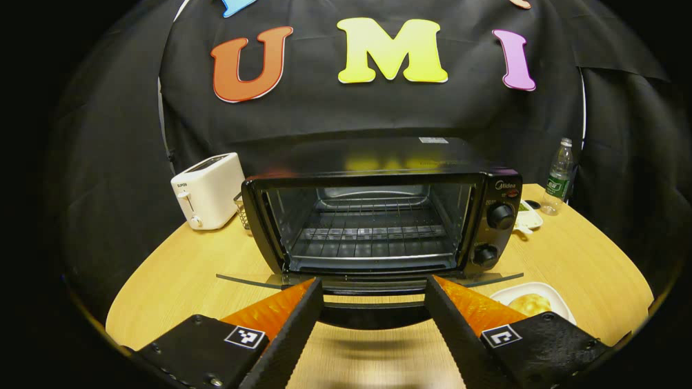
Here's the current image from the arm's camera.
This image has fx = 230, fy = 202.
Of the white toaster @ (207, 190) and the pale bun @ (531, 304), the shallower in depth is the pale bun.
Of the black electric oven @ (379, 213) and point (472, 196), the shallower in depth is point (472, 196).
Of point (379, 43) and the plastic bottle @ (557, 177), the shallower in depth is the plastic bottle @ (557, 177).
Of point (426, 231) and point (212, 150), the shallower in depth is point (426, 231).
Of point (447, 143) and point (312, 128), the shallower in depth is point (447, 143).
The actual distance between the white toaster @ (207, 190) and the plastic bottle @ (557, 177) is close to 77.4 centimetres.
